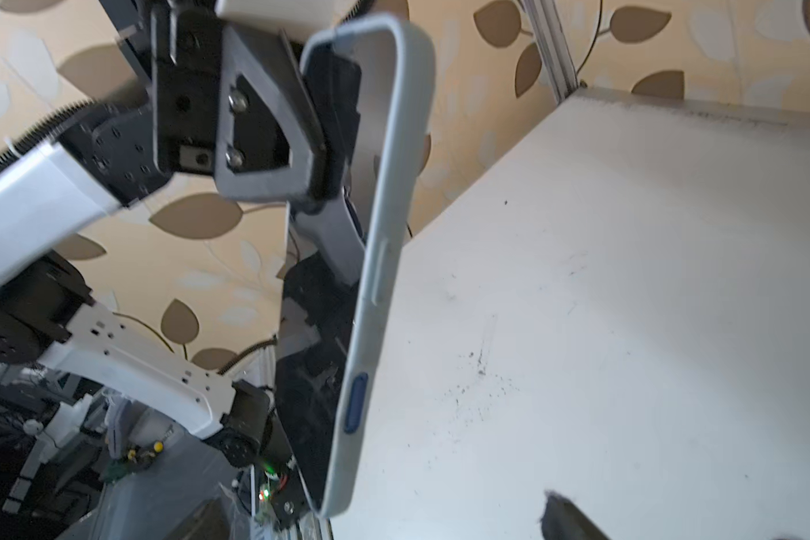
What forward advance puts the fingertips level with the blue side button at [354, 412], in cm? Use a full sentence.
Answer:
Moving straight along its axis, the tool tip reaches the level of the blue side button at [354, 412] after 5 centimeters.
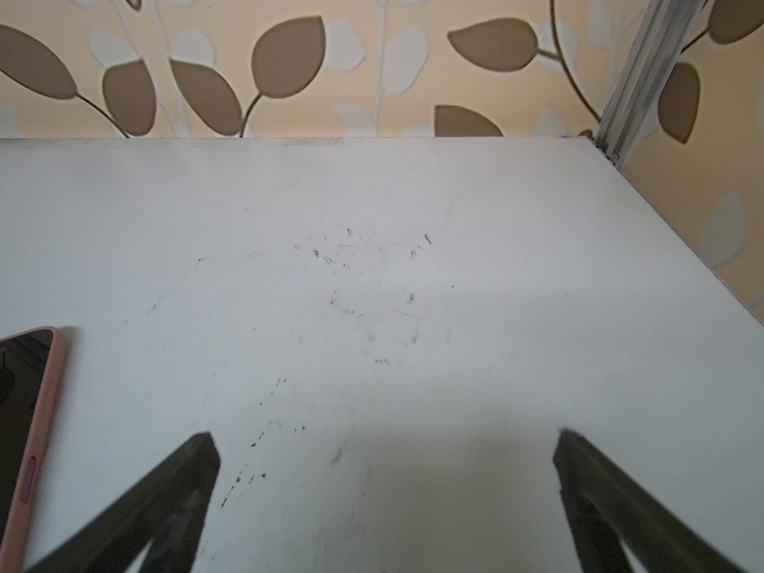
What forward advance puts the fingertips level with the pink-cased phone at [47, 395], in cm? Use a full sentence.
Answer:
Moving straight along its axis, the tool tip reaches the level of the pink-cased phone at [47, 395] after 8 centimeters.
